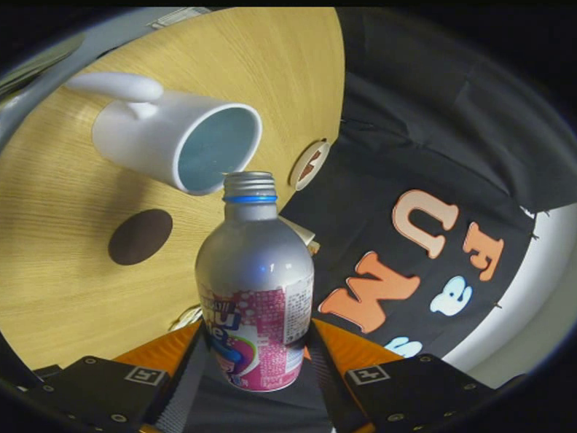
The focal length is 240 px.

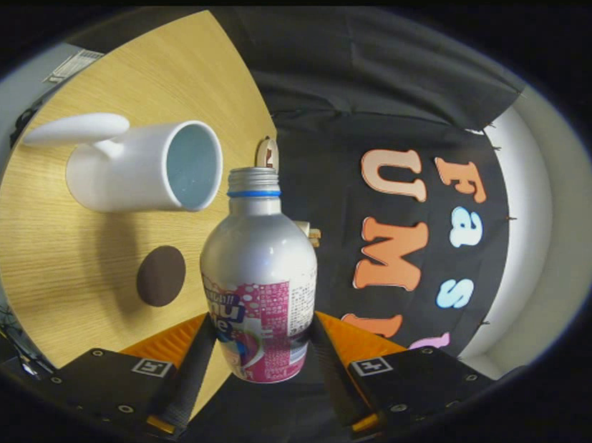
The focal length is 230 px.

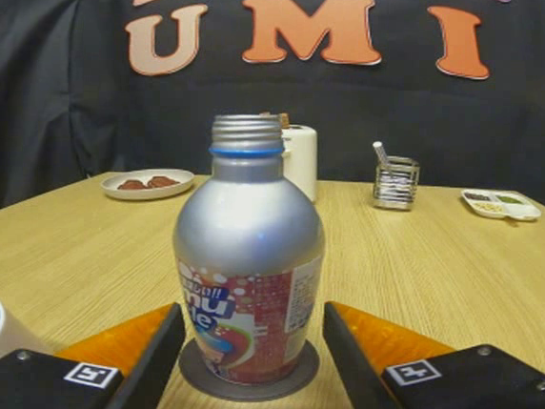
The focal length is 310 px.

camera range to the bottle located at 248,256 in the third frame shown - 0.113 meters
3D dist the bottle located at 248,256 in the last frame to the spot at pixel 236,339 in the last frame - 0.056 meters
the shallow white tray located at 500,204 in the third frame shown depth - 0.481 meters
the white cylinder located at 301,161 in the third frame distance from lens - 0.543 meters
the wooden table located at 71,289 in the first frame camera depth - 0.152 meters
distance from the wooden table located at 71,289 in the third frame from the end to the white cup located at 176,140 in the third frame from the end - 0.216 meters
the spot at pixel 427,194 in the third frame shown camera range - 0.614 meters
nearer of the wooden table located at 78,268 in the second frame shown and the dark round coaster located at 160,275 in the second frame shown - the wooden table
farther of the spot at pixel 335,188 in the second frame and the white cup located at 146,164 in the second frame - the spot at pixel 335,188 in the second frame
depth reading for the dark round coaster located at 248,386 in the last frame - 0.158 meters
